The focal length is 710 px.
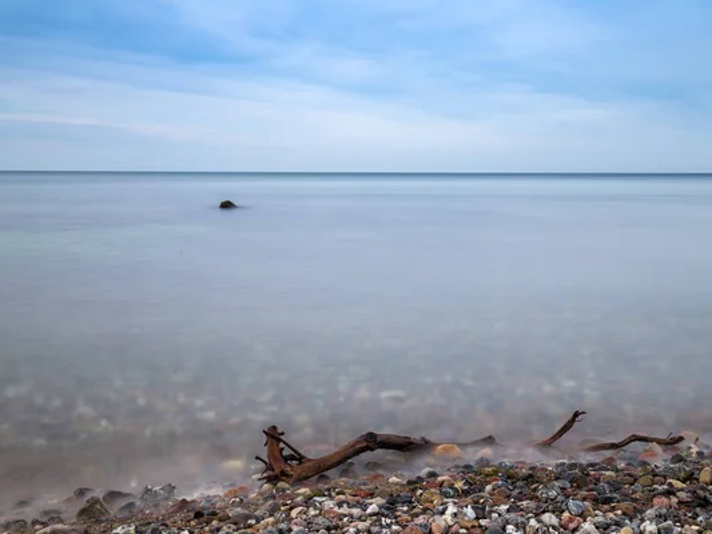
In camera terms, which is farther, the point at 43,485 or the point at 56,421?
the point at 56,421

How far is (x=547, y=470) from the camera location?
4313mm

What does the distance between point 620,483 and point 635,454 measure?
1.20 meters

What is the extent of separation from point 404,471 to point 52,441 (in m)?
2.57

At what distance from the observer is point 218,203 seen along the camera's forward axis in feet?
151

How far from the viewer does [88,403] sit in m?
5.92

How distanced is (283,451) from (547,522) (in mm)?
2429

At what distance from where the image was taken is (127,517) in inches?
158

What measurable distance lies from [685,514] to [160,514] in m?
2.77

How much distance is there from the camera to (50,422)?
553cm

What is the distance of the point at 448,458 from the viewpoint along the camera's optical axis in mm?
4920

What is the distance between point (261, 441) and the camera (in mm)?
5225

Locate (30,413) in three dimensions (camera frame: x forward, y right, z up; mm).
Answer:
(5715, -2618, -1175)

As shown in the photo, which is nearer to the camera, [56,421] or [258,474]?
[258,474]

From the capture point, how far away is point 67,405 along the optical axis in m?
5.91

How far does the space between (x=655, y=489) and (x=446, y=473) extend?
126 centimetres

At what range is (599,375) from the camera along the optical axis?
677cm

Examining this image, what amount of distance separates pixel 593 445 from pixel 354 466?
181cm

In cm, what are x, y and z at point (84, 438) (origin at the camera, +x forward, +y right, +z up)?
(522, -199, -126)

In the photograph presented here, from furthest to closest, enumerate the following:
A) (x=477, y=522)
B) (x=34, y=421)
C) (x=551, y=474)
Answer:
(x=34, y=421) → (x=551, y=474) → (x=477, y=522)

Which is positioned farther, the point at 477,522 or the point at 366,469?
the point at 366,469

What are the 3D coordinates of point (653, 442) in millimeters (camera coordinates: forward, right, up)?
(5166, 2169, -1278)

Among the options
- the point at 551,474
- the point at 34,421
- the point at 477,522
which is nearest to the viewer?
the point at 477,522
